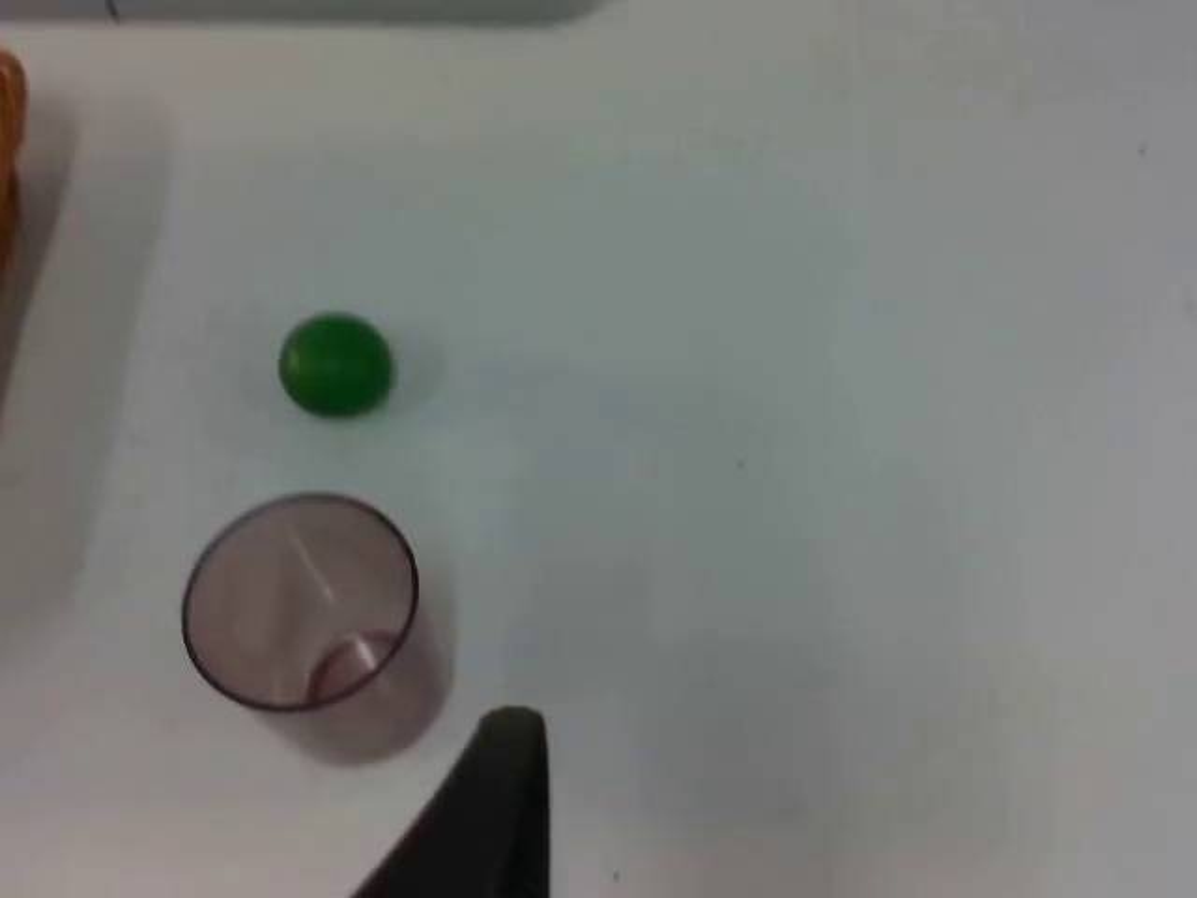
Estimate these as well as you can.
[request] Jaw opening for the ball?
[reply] 0.046m or so.
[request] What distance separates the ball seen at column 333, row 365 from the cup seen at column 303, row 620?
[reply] They're about 0.108m apart.
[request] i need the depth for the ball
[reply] It's roughly 0.457m from the lens.
